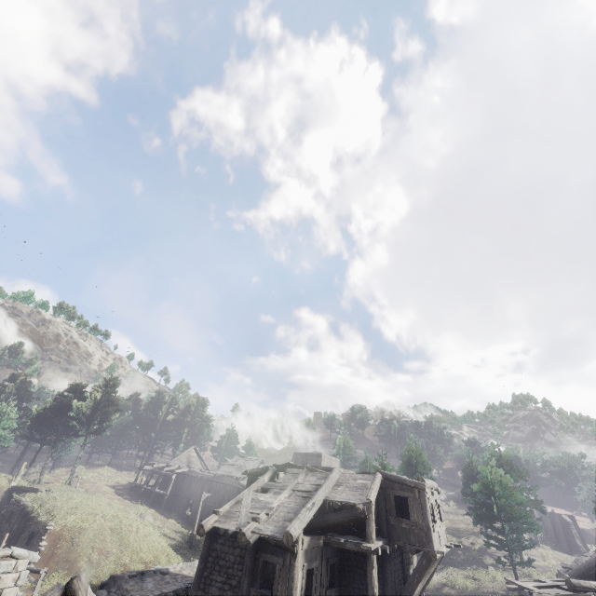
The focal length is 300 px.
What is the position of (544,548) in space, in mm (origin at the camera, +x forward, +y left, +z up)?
(38469, -31797, -32398)

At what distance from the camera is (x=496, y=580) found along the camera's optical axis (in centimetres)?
2656

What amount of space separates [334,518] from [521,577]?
29478mm

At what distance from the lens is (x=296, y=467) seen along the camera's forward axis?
62.6ft

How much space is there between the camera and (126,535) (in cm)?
2341

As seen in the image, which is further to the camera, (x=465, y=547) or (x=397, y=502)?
(x=465, y=547)

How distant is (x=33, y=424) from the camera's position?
38.5m

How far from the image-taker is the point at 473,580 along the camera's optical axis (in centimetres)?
2516

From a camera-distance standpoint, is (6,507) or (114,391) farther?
(114,391)

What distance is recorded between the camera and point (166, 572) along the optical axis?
21156mm

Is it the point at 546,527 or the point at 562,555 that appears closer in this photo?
the point at 562,555

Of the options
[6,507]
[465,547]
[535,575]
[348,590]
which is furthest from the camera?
[465,547]

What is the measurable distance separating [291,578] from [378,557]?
5325mm

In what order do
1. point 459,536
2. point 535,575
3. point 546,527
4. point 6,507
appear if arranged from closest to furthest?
point 6,507, point 535,575, point 459,536, point 546,527

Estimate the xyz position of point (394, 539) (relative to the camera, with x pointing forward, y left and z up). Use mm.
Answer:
(15039, -4864, -12196)

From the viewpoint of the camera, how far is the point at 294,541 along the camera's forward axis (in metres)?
12.8

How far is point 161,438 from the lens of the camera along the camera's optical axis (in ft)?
197

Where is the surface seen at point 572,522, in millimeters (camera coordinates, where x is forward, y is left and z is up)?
(40938, -37675, -30895)

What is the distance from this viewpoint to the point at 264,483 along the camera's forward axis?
1792 centimetres

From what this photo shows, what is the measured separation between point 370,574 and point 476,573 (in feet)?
76.7

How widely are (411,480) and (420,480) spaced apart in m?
0.48

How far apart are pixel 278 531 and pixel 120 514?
19382 mm

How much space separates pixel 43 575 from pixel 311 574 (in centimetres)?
1587
